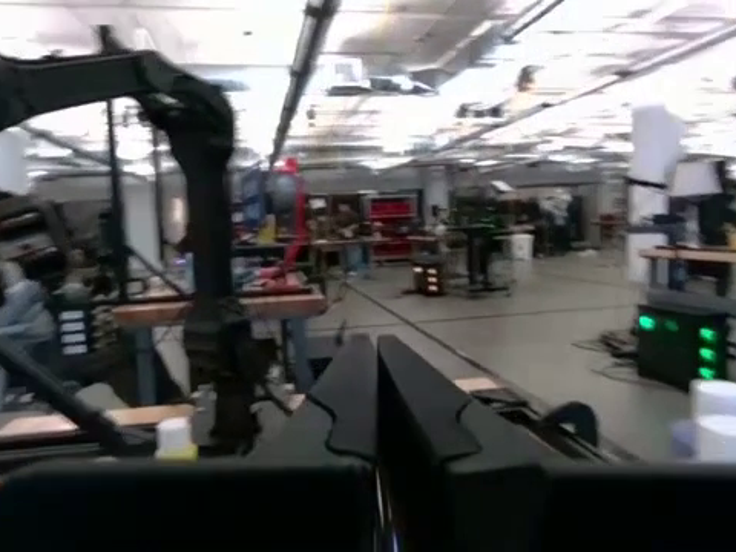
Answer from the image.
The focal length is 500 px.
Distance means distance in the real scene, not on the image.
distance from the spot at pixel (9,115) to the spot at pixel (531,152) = 5.90 m.
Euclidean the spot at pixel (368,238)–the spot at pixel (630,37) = 3.18 m.
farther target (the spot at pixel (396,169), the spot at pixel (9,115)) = The spot at pixel (396,169).
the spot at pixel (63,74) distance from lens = 0.40 m.
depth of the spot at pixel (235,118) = 0.55 m.
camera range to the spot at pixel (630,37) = 4.73 m.
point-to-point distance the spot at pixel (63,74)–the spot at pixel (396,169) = 5.48 m.
